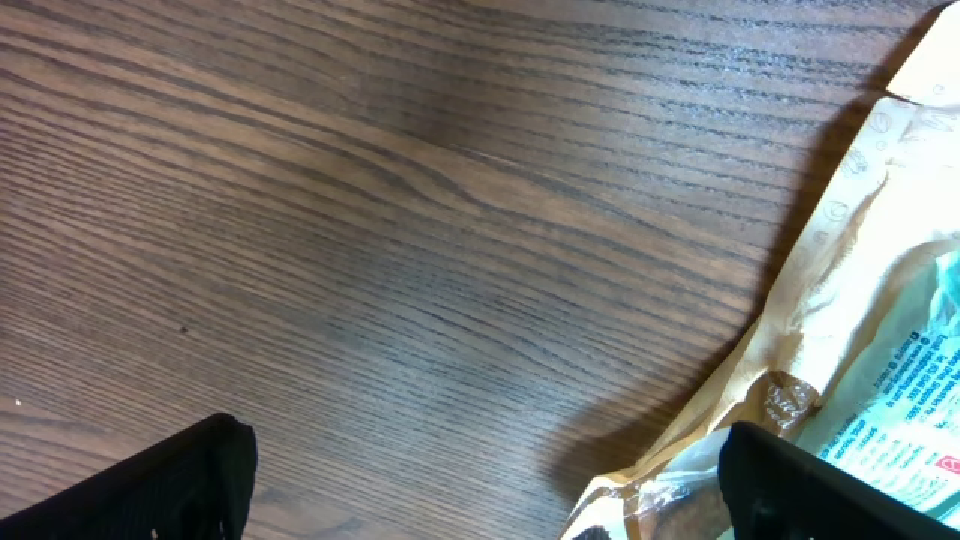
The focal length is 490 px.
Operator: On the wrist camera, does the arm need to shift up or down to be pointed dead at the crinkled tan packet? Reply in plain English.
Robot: Seen from the hand camera, aiming at the crinkled tan packet calls for a shift up.
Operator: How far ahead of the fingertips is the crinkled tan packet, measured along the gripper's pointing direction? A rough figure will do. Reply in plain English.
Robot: The along-axis distance from the fingertips to the crinkled tan packet works out to 2 inches.
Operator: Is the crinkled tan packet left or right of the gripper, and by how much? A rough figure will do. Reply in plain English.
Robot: The lateral offset of the crinkled tan packet from the gripper fingertips is 5 inches to the right.
